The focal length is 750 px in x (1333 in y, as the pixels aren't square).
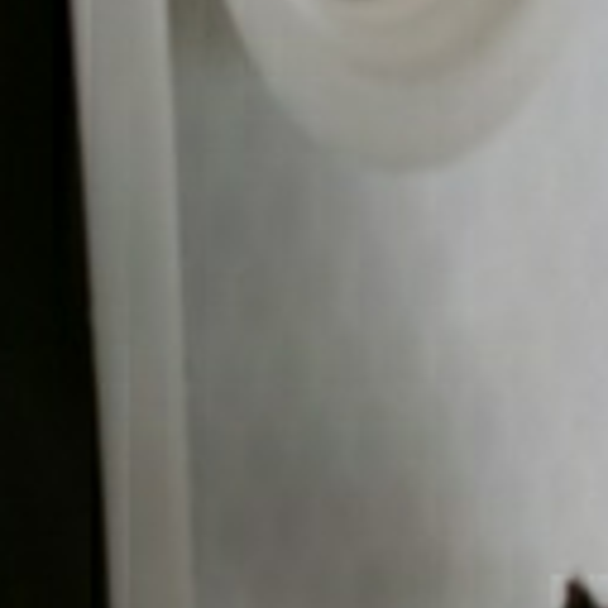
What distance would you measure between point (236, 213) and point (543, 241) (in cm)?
3.8

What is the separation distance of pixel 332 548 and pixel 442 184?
0.100ft

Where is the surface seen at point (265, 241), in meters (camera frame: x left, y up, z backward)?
(0.005, 0.004, -0.092)

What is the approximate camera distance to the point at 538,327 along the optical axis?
0.10 meters

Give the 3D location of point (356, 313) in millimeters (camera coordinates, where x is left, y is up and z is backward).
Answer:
(-7, -1, -95)

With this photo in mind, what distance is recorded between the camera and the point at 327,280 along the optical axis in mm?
93

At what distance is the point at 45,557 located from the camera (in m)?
0.10

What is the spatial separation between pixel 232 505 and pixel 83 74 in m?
0.04

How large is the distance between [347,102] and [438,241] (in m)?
0.03

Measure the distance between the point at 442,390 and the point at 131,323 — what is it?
0.04m

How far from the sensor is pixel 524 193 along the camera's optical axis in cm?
9.5

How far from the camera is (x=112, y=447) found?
0.312ft

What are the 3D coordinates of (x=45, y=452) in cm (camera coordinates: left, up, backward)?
(3.3, -1.1, -9.4)

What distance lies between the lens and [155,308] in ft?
0.30

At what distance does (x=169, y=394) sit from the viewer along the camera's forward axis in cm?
9.5

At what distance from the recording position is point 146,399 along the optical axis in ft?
0.31

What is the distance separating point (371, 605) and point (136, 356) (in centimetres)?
3.7

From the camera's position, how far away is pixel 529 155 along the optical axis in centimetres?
9.4
